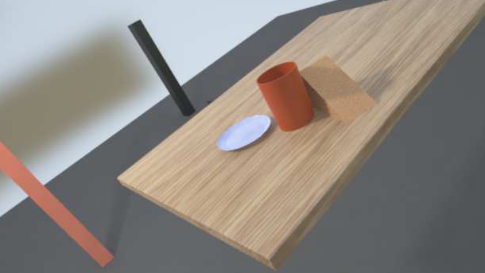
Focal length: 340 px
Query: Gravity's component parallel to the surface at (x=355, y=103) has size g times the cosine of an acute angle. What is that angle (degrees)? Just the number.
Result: 58
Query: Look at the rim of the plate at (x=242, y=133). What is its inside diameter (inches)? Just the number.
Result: 5
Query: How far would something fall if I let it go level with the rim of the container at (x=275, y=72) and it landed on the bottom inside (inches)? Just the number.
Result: 5
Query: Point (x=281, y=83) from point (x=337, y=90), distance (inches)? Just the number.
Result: 5
